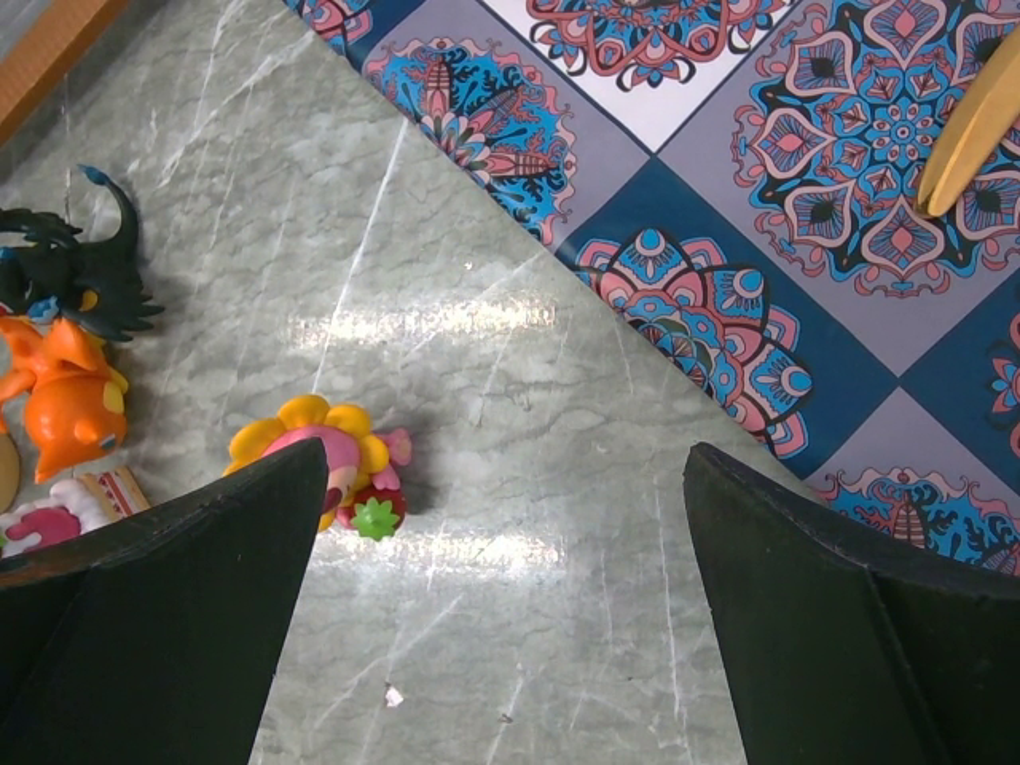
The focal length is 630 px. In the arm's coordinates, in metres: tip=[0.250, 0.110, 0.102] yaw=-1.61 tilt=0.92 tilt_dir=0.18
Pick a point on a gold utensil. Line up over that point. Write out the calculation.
Gold utensil: at (972, 129)
Going straight down, the gripper lands at: (582, 431)
Offset right in the picture ≈ 0.130 m
Offset up in the picture ≈ 0.099 m
Picture right, in the arm's axes = (cos(yaw), sin(yaw)) = (cos(-1.61), sin(-1.61)) = (-0.039, -0.999)
Picture up, in the arm's axes = (-sin(yaw), cos(yaw)) = (0.999, -0.039)
Move = offset right * picture right + offset up * picture up = 0.130 * (-0.039, -0.999) + 0.099 * (0.999, -0.039) = (0.094, -0.134) m
Goal = tip + move = (0.250, 0.110) + (0.094, -0.134) = (0.344, -0.024) m
Length of the move = sqrt(0.094^2 + (-0.134)^2) = 0.164 m
Lined up before moving (within 0.02 m)? 0.164 >= 0.02, so no
